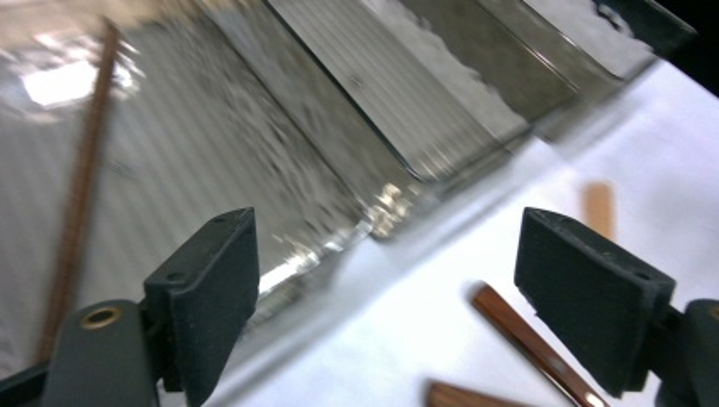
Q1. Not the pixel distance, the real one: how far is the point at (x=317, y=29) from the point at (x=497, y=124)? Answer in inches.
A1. 7.0 in

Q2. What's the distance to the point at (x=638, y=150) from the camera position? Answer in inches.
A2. 13.8 in

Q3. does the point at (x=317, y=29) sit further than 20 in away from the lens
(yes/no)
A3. no

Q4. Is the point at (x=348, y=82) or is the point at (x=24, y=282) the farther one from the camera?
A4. the point at (x=348, y=82)

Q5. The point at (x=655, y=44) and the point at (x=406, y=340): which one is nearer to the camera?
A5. the point at (x=406, y=340)

